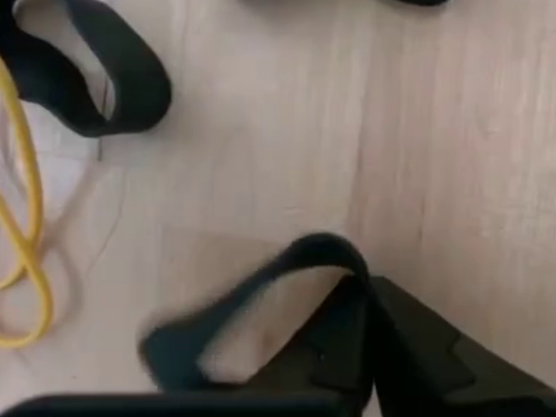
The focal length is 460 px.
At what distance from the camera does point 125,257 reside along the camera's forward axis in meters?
0.125

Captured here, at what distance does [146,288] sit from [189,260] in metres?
0.014

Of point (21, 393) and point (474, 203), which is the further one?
point (21, 393)

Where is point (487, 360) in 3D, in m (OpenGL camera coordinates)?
(0.030, -0.022, -0.063)

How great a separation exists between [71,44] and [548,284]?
132 mm

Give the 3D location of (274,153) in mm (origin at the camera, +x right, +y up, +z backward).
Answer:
(-1, 13, -114)

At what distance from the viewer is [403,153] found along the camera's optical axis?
0.106 meters

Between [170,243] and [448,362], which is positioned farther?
[170,243]

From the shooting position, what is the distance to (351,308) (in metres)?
0.084

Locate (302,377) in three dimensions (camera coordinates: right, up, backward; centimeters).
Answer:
(0.3, -2.2, -6.0)

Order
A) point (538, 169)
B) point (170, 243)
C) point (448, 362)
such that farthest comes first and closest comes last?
point (170, 243) > point (538, 169) > point (448, 362)

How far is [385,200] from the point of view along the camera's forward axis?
10.7cm

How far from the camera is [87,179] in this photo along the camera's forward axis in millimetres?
127

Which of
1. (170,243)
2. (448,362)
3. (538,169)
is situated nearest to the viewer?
(448,362)

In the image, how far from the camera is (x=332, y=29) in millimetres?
109

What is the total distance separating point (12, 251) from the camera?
0.440 ft

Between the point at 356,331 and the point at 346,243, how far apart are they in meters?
0.037

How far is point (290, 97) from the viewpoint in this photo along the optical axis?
112 mm

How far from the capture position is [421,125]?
4.12 inches

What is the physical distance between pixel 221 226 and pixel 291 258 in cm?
2.0

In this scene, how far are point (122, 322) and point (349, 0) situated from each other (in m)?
0.099

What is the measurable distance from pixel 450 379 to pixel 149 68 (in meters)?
0.096

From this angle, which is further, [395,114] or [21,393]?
[21,393]
